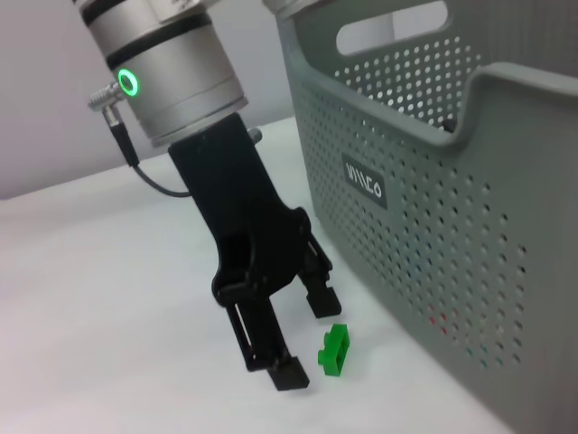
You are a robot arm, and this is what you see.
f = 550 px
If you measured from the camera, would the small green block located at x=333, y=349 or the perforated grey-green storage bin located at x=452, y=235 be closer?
the perforated grey-green storage bin
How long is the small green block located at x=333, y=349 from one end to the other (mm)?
33 mm
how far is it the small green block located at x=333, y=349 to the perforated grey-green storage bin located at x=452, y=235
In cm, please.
12 cm
